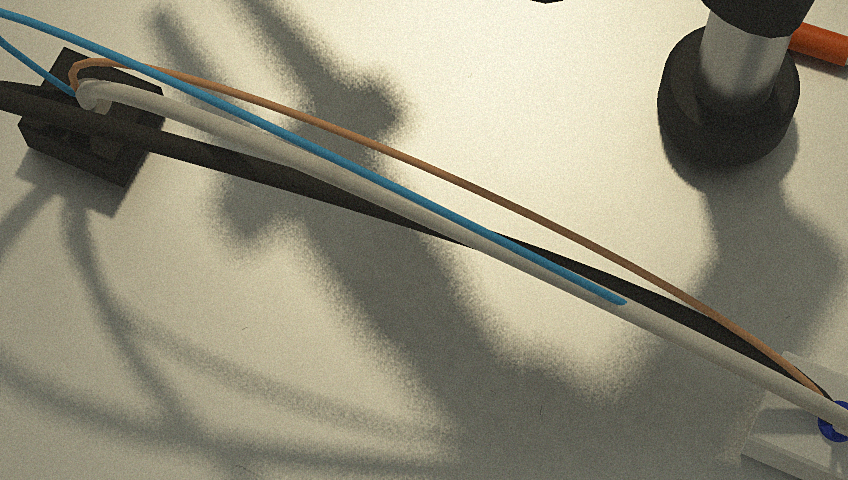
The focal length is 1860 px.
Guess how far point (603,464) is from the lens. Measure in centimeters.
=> 95.8
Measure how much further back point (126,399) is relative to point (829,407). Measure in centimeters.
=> 14.1
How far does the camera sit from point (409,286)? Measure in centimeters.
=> 99.5
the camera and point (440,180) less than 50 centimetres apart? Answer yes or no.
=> No.
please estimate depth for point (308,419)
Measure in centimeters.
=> 96.8
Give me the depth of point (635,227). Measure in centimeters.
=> 100.7
